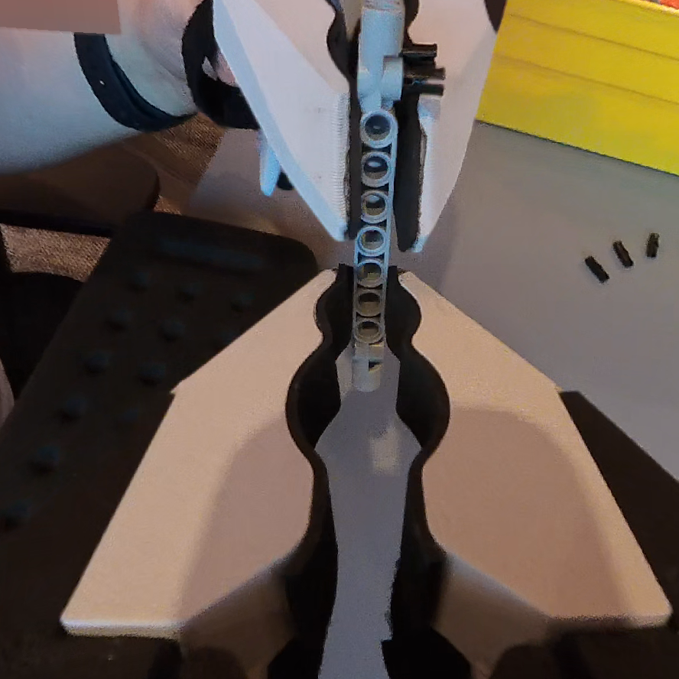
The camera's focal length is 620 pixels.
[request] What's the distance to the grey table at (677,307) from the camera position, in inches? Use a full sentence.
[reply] The grey table at (677,307) sits 12.7 in from the camera.
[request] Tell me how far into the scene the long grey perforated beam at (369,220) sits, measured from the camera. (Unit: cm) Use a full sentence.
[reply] The long grey perforated beam at (369,220) lies at roughly 11.8 cm from the camera.
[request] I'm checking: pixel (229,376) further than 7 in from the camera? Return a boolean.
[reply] False
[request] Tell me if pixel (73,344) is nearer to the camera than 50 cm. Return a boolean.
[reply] True
